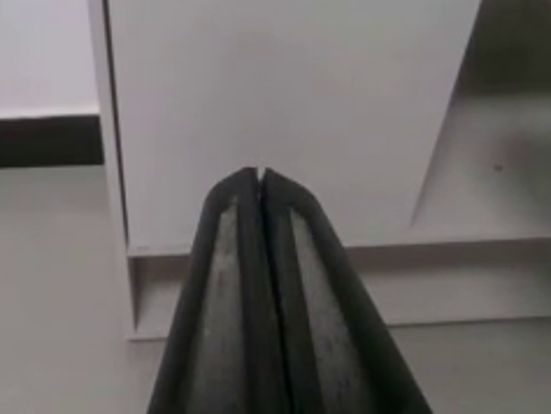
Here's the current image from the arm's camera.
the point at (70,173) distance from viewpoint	701 millimetres.
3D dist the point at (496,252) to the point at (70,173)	395 millimetres.
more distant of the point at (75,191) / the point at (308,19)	The point at (75,191).
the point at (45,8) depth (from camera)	602 millimetres.
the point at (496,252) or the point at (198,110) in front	The point at (198,110).
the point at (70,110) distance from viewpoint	669 millimetres.
